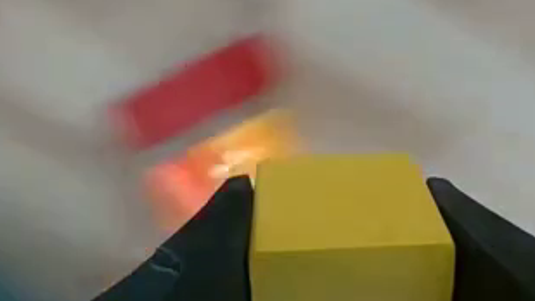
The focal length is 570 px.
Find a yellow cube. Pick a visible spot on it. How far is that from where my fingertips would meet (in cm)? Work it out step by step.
Where the fingertips would meet: at (348, 208), depth ≈ 10.9 cm
Yellow cube: at (350, 274), depth ≈ 8.1 cm
Ahead = object depth − fingertip depth = 8.1 − 10.9 = -2.8 cm
Right of the fingertips ≈ -0.2 cm
Down from the fingertips ≈ 0.5 cm
Distance = √(ahead² + right² + down²) = √((-2.8)² + (-0.2)² + 0.5²) = 2.9 cm
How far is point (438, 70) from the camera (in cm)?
25.5
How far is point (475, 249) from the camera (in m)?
0.077
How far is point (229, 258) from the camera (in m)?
0.073
